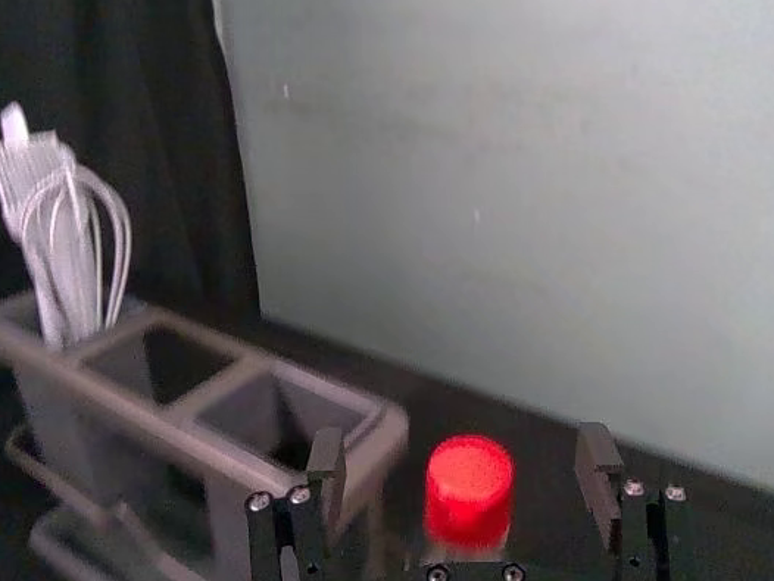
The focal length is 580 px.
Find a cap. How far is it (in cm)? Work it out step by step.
Pixel: (467, 492)
Edge pixels: (426, 494), (513, 498)
Size in pixels = sqrt((513 - 426)^2 + (498 - 494)^2) = 87 px
True size ≈ 2.8 cm
Depth = focal length * true size / size in pixels = 580 * 2.8 / 87 = 18.7 cm
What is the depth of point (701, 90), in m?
0.603
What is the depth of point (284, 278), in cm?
103.3
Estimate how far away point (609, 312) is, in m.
0.750
